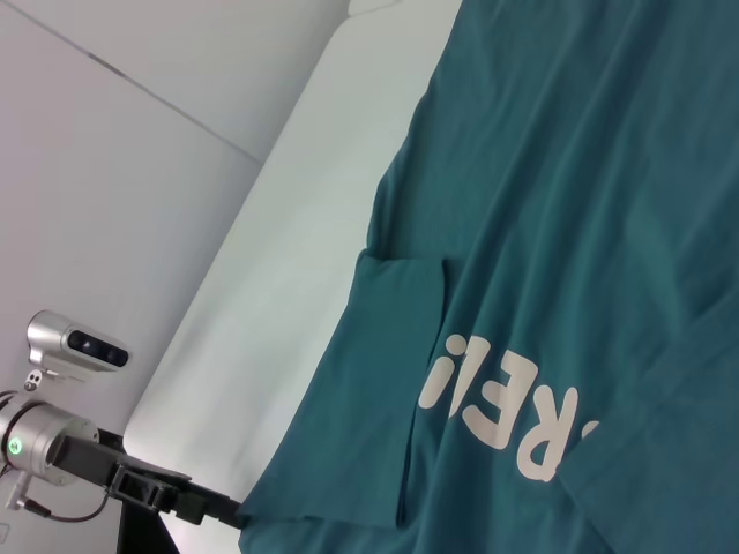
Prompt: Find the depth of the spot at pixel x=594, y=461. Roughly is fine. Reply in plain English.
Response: The estimated depth of the spot at pixel x=594, y=461 from the camera is 330 mm.

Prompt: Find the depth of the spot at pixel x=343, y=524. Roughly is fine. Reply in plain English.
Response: The estimated depth of the spot at pixel x=343, y=524 from the camera is 455 mm.

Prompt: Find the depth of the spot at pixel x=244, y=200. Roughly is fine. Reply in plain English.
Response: The estimated depth of the spot at pixel x=244, y=200 from the camera is 1019 mm.

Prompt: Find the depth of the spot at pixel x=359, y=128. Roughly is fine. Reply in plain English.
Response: The estimated depth of the spot at pixel x=359, y=128 from the camera is 735 mm.

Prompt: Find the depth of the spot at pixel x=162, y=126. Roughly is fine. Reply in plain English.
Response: The estimated depth of the spot at pixel x=162, y=126 from the camera is 942 mm.

